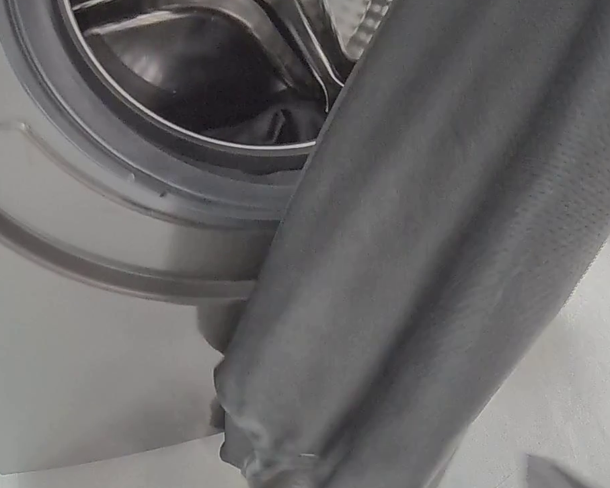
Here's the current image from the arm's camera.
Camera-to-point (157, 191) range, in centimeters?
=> about 19.9 cm
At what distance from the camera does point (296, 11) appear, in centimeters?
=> about 40.7 cm
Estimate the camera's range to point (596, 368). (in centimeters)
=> about 59.4 cm
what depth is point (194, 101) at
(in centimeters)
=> about 46.8 cm
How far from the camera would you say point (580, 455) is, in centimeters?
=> about 40.2 cm
